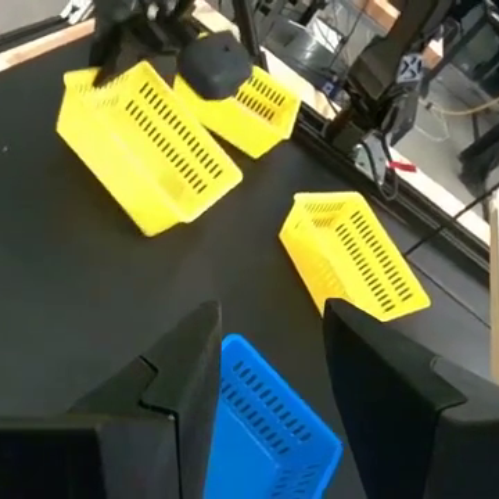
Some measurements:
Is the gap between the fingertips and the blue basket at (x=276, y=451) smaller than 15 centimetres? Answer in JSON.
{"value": false}
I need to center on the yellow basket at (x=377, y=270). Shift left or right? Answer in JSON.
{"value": "right"}
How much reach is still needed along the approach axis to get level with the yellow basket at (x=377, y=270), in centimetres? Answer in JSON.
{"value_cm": 36.9}
